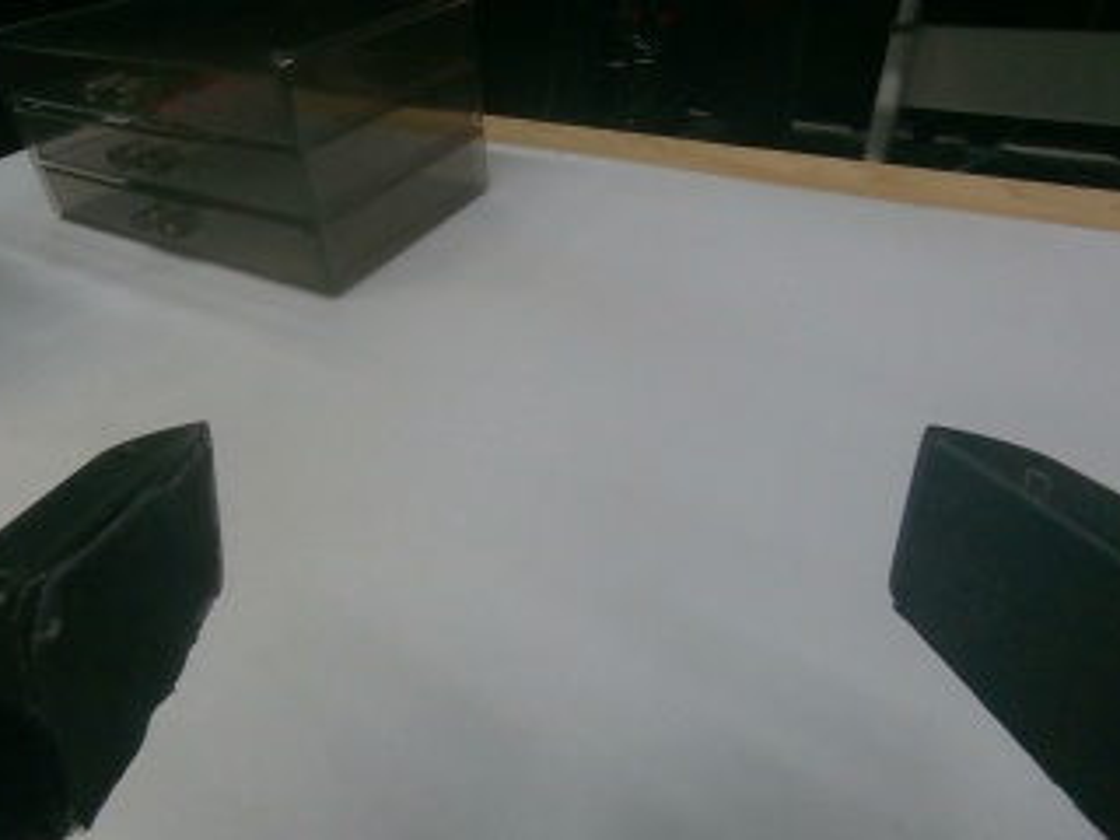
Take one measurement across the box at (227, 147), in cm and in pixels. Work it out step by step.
Physical size ≈ 25.9 cm
Edges: (29, 147), (484, 147)
Size in the image = 484 - 29 = 455 px
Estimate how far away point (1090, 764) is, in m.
0.069
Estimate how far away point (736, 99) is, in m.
1.761
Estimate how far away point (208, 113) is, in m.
0.328
